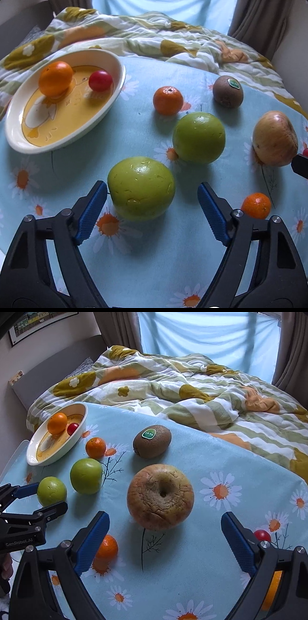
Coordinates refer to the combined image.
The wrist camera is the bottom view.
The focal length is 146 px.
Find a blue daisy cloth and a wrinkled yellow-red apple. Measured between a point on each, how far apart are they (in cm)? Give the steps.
Blue daisy cloth: pixel (187, 561), depth: about 15.0 cm
Wrinkled yellow-red apple: pixel (160, 497), depth: about 13.9 cm
Gap in the image plane: about 8.8 cm
Depth gap = 15.0 - 13.9 = 1.1 cm
Total distance = sqrt(gap in the image plane^2 + depth gap^2) = sqrt(8.8^2 + 1.1^2) = 8.9 cm
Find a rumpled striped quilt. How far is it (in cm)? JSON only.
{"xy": [199, 390], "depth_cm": 56.3}
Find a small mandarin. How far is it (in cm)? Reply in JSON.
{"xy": [108, 546], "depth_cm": 14.2}
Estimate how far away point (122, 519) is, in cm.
18.4
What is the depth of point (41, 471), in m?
0.246
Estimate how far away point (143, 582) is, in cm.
14.0
